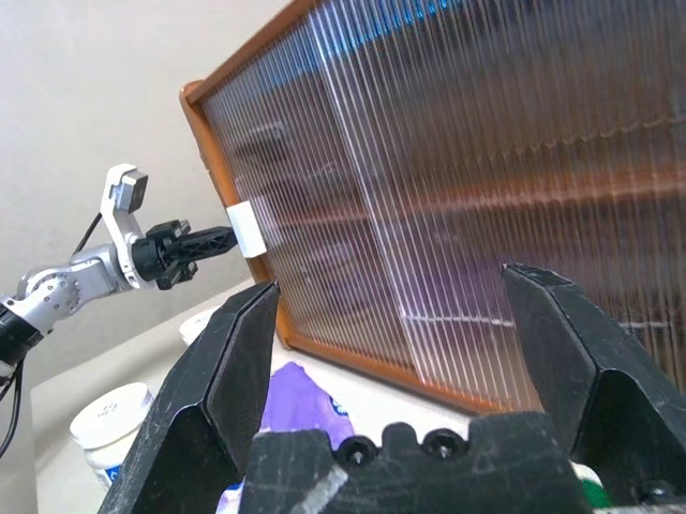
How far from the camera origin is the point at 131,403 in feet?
1.01

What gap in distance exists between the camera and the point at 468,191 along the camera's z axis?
9.01 inches

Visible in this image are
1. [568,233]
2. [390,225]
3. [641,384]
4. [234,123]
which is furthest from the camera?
[234,123]

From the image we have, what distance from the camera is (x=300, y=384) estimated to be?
12.53 inches

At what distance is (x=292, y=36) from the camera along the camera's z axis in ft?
0.94

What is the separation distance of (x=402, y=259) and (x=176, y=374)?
223mm

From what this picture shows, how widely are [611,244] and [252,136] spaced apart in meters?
0.29

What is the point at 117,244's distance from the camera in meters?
0.43

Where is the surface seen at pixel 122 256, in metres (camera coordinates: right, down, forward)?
(-0.224, -0.001, 0.424)

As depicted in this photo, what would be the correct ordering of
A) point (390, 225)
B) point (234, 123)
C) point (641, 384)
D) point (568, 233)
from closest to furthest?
point (641, 384) → point (568, 233) → point (390, 225) → point (234, 123)

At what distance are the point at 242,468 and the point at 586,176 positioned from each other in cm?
18.2

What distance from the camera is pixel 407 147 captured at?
24.9cm

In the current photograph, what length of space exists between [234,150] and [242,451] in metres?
0.36

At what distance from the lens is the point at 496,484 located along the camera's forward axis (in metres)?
0.05

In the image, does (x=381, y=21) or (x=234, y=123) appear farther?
(x=234, y=123)

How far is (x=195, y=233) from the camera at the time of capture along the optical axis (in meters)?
0.45

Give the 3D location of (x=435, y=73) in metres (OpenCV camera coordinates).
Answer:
(0.050, -0.097, 0.221)

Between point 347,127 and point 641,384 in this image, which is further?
point 347,127

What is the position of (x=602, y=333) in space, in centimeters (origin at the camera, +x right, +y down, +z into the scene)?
(4.4, 1.3, 7.1)

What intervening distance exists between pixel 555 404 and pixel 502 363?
18.4cm

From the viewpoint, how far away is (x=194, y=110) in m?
0.42

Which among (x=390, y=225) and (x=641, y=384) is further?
(x=390, y=225)

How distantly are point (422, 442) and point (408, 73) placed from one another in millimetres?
217
